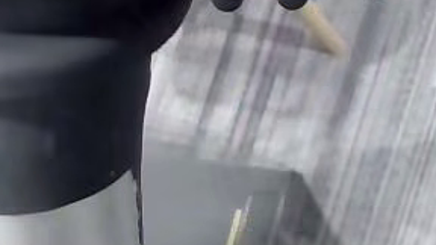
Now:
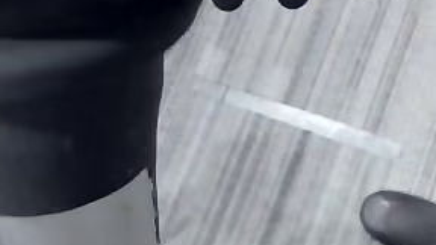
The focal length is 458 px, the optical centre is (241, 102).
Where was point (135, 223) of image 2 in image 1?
on the gripper
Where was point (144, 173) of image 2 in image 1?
on the gripper
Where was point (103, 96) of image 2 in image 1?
on the gripper
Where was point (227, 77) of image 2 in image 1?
out of view
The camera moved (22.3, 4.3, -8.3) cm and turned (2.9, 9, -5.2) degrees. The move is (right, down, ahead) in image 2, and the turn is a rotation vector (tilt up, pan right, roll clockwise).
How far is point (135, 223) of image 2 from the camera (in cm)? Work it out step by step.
Match in image 1: it moves with the camera, so can't triangulate
Depth by eye ~ 6.2 cm
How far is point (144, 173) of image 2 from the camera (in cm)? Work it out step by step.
Match in image 1: it moves with the camera, so can't triangulate
Depth by eye ~ 6.2 cm
